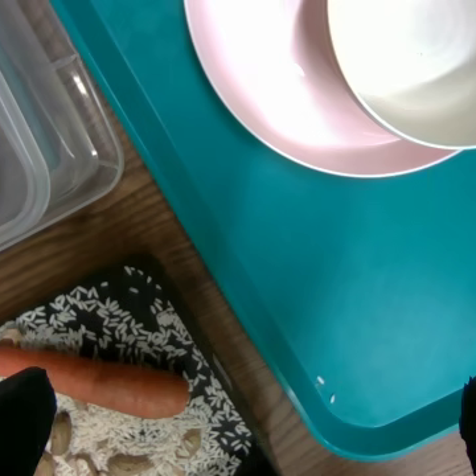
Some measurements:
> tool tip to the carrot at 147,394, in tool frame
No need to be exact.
Left: 64 mm, down: 116 mm, forward: 110 mm
